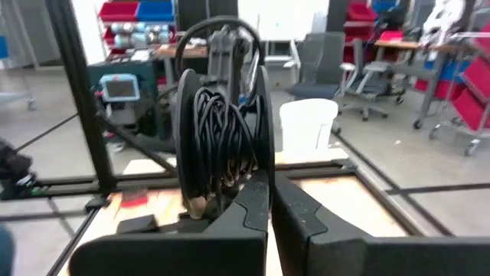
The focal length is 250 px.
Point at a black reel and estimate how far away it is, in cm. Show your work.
Pixel: (223, 130)
Edges: (175, 119), (271, 113)
Apparent span = √((271 − 175)² + (119 − 113)²) = 96 px
Real span ≈ 4.1 cm
Distance from the camera = focal length × real span ÷ apparent span = 250 × 4.1 ÷ 96 = 10.7 cm
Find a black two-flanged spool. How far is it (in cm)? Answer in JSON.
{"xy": [189, 83], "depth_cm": 11.4}
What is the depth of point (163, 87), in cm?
262.5
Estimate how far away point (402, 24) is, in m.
4.033
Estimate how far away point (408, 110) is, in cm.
370.4
